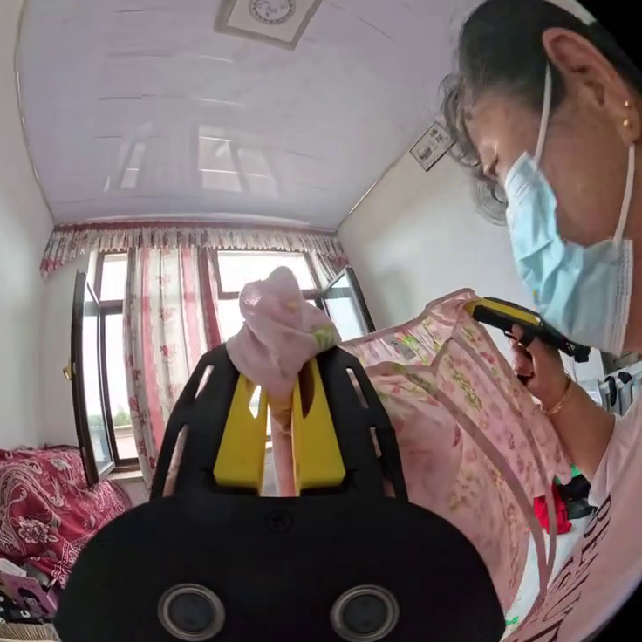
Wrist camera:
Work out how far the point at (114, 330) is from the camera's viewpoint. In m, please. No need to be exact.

1.6 m

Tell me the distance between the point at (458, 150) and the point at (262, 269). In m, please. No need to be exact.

2.3 m

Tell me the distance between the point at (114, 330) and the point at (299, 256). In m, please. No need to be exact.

2.2 m

